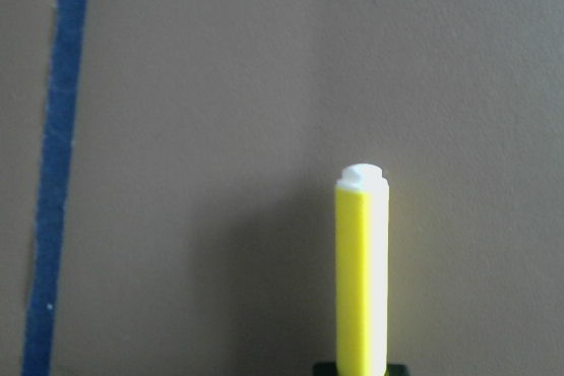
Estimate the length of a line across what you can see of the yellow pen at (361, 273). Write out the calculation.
Actual size ≈ 1.5 cm
Edges: (336, 273), (387, 273)
Size in the image = 387 - 336 = 51 px
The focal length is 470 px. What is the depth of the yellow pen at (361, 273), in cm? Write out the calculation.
Depth = focal length * actual size / size in the image = 470 * 1.5 / 51 = 13.8 cm
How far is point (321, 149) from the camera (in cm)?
15.2
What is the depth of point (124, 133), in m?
0.154
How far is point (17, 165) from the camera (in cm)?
15.6
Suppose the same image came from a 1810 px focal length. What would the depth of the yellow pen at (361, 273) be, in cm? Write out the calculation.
Depth = focal length * actual size / size in the image = 1810 * 1.5 / 51 = 53.2 cm
